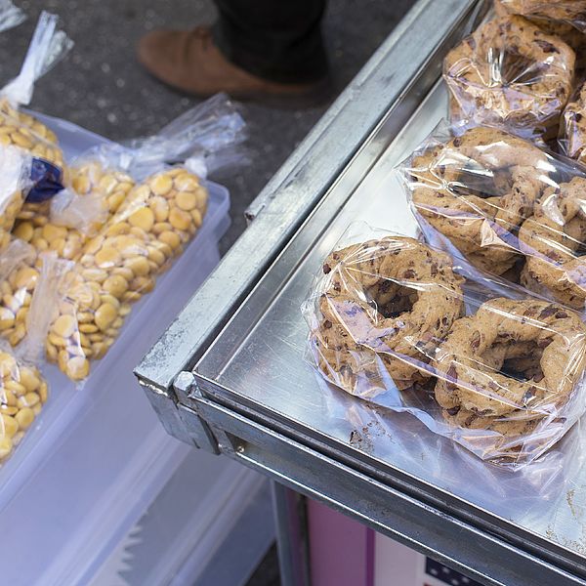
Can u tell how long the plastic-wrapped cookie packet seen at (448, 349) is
About 18.8 centimeters.
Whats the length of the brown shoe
About 26.2 centimeters.
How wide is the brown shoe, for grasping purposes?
About 8.7 centimeters.
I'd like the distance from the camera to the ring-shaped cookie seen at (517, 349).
About 88.6 centimeters.
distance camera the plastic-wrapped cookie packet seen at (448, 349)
About 86.4 centimeters.
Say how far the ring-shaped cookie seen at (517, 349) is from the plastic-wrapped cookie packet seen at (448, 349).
About 5.0 centimeters.
